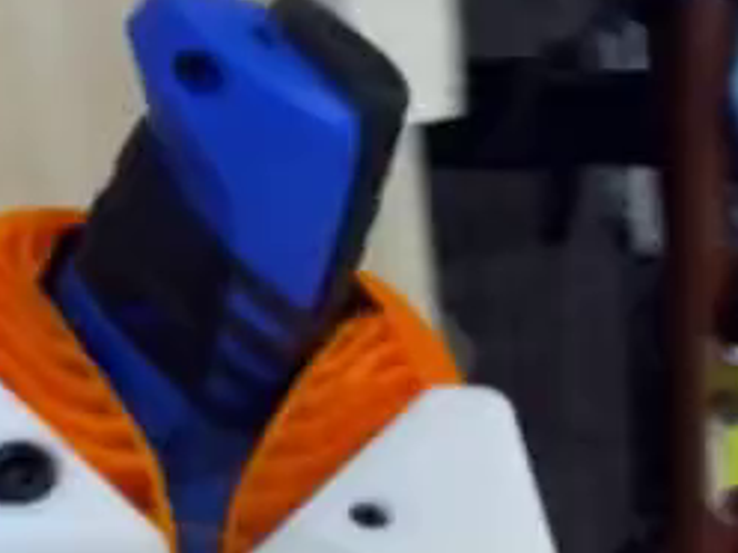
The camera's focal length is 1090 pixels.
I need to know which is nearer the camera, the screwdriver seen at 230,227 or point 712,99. The screwdriver seen at 230,227.
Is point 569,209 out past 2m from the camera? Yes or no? Yes.
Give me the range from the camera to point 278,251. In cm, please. 16.6cm.
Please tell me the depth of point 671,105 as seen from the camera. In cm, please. 125.8cm.
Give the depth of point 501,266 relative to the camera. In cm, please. 268.6cm.
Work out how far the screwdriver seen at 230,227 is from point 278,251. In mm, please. 8mm.
